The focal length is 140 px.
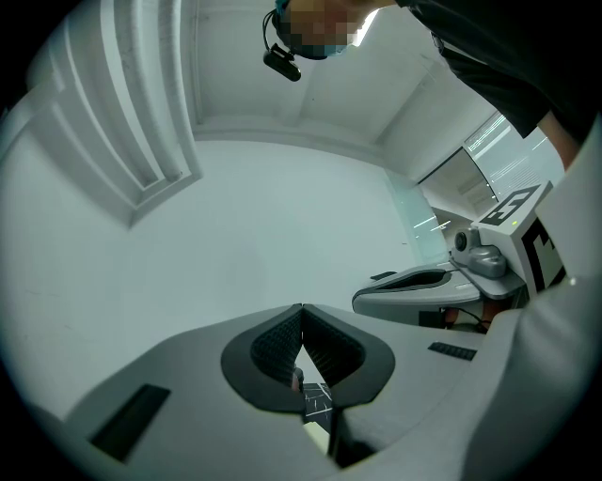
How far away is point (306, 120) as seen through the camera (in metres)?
1.786

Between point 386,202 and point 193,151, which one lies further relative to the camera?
point 386,202

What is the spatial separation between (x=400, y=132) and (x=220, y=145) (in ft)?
9.176

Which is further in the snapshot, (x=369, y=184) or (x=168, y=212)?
(x=369, y=184)

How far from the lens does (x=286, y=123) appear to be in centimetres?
161.4

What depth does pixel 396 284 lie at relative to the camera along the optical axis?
12.3cm

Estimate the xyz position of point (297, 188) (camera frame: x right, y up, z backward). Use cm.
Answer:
(-1.8, 42.3, -111.5)

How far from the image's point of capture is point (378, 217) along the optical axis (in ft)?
4.198

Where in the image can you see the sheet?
(318, 433)

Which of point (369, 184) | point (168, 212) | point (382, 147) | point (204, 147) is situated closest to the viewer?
point (168, 212)

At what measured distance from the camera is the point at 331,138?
5.867ft

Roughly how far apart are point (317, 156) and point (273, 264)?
3.963 ft

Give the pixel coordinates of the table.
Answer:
[315,399]

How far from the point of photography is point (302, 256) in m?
0.918

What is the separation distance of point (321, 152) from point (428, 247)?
5.605 ft

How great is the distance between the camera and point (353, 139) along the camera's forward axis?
2.046 meters

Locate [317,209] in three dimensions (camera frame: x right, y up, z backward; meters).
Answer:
(0.138, 0.237, -1.090)

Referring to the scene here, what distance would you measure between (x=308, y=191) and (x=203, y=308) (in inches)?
43.23

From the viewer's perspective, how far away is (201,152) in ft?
3.256
